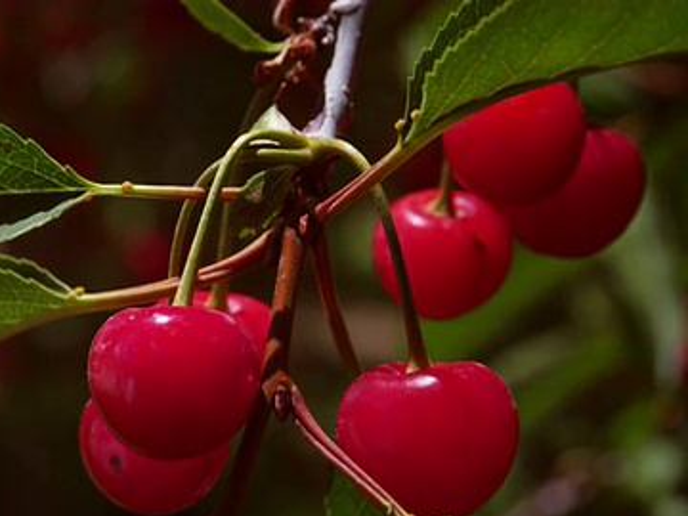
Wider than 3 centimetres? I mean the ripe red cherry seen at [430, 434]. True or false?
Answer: False
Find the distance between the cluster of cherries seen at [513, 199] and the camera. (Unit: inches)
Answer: Close to 9.7 inches.
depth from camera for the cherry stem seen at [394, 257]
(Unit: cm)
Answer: Roughly 22.6 centimetres from the viewpoint.
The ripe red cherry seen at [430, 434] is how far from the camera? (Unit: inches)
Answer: About 8.7 inches from the camera.
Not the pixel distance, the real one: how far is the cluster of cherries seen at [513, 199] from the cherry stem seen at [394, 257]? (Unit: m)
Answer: About 0.028 metres.
